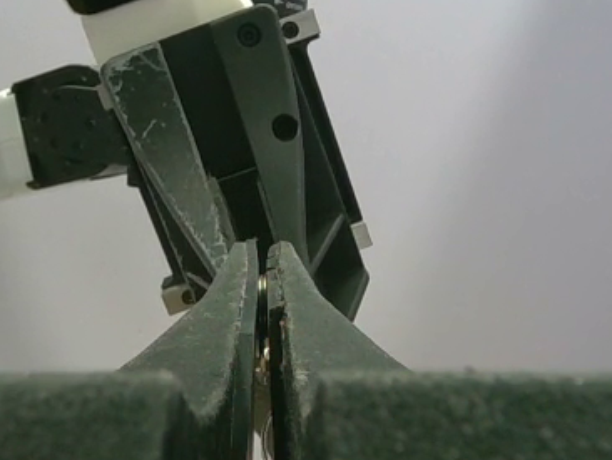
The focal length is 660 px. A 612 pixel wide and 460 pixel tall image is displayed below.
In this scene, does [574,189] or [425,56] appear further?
[574,189]

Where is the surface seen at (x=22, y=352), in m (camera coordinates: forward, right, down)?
(0.707, -0.310, 0.133)

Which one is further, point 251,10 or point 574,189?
point 574,189

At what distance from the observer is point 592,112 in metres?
0.836

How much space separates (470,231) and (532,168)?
0.111m

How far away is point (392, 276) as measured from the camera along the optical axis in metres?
0.822

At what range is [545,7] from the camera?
0.779 meters

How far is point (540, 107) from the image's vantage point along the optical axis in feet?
2.676

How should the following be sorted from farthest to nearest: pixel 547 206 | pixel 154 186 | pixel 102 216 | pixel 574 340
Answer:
pixel 574 340 > pixel 547 206 > pixel 102 216 > pixel 154 186

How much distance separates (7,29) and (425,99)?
463mm

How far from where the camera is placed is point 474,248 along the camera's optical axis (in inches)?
33.19

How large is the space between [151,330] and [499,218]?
0.448 m

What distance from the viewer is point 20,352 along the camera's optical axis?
0.707 m

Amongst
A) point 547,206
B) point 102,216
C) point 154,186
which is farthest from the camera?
point 547,206

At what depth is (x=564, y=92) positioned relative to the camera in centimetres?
81.8

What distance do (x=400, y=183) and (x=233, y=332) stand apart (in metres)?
0.713

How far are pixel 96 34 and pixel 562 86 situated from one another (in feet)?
2.354

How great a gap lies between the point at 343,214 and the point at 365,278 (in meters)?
0.023

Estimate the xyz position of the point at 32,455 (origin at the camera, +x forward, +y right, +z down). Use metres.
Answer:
(0.032, -0.013, 0.011)

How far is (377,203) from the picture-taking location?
2.592ft

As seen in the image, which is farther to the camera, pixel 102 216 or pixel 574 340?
pixel 574 340

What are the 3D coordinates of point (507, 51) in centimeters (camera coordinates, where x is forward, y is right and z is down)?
(78.2, 23.9, -21.3)

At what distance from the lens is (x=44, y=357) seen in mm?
715
